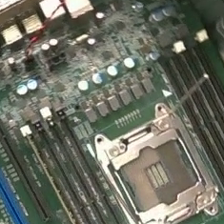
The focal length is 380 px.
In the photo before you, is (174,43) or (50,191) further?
(174,43)

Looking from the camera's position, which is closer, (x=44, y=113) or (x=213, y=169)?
(x=44, y=113)

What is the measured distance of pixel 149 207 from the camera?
30.7 cm

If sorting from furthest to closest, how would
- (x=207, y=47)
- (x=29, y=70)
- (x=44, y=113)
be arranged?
1. (x=207, y=47)
2. (x=29, y=70)
3. (x=44, y=113)

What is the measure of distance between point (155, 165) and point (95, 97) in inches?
2.93

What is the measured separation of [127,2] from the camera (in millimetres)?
323

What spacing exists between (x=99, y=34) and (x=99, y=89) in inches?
1.80

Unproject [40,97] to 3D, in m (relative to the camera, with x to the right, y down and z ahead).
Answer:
(-0.059, -0.012, 0.305)

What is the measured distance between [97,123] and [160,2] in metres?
0.113

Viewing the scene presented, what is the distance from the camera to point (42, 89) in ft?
1.005

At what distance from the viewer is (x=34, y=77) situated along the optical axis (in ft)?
1.006

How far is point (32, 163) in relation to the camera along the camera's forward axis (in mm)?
300

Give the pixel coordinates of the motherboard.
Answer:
(47, 164)

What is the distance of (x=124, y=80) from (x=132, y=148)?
0.184 ft

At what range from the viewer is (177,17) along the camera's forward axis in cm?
32.8

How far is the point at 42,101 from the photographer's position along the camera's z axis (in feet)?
0.987

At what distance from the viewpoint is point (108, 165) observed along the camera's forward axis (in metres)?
0.307

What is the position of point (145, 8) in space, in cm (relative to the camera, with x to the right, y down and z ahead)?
(2.6, -8.5, 32.5)

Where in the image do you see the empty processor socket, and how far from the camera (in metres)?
(155,173), 0.312 metres
